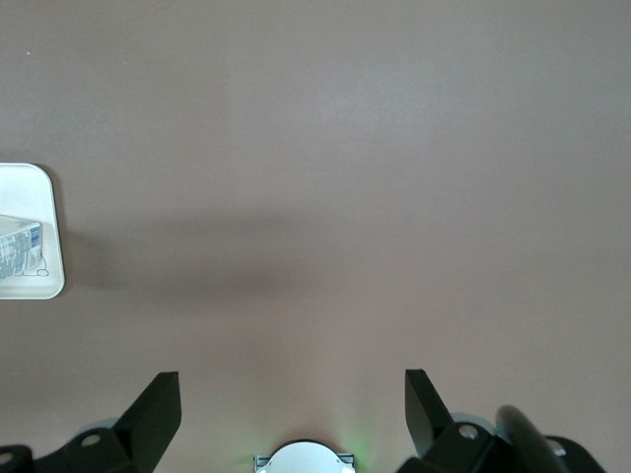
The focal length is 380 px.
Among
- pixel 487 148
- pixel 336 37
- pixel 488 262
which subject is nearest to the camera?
pixel 336 37

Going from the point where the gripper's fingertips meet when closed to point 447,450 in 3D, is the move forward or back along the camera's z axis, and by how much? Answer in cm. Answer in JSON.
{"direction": "back", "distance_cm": 6.7}

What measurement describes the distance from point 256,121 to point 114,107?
0.215m

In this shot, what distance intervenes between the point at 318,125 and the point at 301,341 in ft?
1.183

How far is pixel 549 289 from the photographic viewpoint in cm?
64.6

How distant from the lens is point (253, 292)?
2.098 ft

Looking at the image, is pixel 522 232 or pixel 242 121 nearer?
pixel 242 121

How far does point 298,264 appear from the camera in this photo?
0.630 m

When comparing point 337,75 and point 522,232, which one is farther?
point 522,232

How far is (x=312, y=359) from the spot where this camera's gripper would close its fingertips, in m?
0.527

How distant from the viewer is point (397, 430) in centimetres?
70.3

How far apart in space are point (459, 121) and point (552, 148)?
15.6 cm

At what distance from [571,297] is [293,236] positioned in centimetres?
48.8

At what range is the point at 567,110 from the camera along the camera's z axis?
1.910ft

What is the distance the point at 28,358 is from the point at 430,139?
2.538 feet

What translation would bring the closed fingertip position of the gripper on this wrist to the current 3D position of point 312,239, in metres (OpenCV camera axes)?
(0.001, -0.057, 0.457)

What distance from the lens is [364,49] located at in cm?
55.9

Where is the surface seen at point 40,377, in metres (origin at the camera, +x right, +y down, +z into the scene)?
(-0.490, 0.248, 0.668)

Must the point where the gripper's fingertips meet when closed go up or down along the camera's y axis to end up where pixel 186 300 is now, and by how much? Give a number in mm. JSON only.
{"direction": "down", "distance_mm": 45}

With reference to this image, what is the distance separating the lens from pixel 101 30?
1.798 feet

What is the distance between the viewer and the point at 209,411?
2.258 ft

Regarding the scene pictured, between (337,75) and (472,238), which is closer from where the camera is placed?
(337,75)

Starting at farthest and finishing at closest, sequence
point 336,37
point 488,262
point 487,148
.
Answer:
point 488,262
point 487,148
point 336,37

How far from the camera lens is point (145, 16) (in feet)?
1.789

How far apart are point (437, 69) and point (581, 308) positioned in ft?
1.559

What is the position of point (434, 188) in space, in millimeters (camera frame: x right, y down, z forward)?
(185, -78, 606)

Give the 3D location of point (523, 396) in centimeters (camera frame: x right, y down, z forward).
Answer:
(37.5, 29.0, 69.1)
